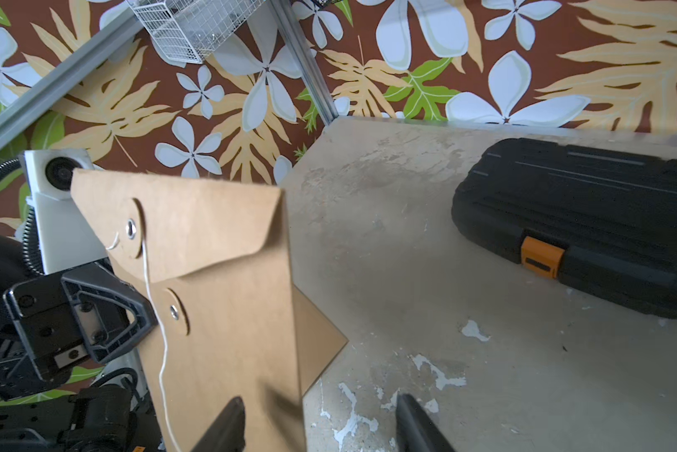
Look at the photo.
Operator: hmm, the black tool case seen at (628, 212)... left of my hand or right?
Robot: Right.
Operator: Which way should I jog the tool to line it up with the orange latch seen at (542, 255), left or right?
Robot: Right.
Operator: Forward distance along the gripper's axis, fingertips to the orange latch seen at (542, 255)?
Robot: 21.8 cm.
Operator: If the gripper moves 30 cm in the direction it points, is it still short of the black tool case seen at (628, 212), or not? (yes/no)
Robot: No.
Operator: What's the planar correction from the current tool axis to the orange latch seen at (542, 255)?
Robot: Right: 24.7 cm, then down: 5.7 cm.
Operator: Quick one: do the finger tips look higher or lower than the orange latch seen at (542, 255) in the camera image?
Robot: Lower.
